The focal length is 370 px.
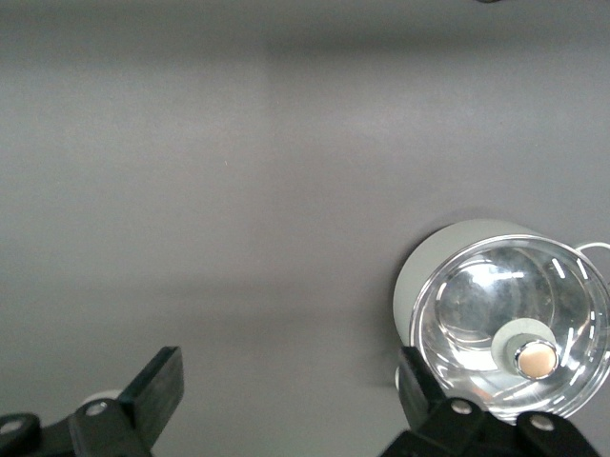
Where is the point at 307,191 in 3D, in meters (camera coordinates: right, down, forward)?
(0.000, -0.058, 0.557)

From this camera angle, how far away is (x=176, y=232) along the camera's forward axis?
1.900 feet

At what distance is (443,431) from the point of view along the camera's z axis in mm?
94

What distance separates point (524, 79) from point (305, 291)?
0.44m

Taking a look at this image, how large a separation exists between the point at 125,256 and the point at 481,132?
1.895ft

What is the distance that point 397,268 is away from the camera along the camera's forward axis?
56.6 centimetres

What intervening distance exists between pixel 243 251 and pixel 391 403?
1.132ft

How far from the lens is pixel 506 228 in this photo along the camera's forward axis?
0.47 meters

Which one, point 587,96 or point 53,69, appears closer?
point 587,96

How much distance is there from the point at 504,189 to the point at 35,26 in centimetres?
73.7

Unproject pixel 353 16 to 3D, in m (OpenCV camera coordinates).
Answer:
(0.064, -0.302, 0.517)

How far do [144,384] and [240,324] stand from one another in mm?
488

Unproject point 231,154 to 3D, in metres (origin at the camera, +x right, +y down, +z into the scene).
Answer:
(-0.115, -0.114, 0.556)

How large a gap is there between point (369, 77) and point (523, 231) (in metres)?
0.29

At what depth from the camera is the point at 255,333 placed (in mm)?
596

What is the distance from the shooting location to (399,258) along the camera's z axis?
0.56 meters

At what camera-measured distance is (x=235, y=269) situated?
582mm

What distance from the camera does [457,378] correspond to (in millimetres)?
462

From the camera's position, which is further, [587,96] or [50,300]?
[50,300]

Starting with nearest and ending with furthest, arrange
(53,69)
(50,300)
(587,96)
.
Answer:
(587,96) → (53,69) → (50,300)

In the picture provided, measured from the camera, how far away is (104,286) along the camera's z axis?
0.60m

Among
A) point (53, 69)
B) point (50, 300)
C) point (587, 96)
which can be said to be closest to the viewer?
point (587, 96)
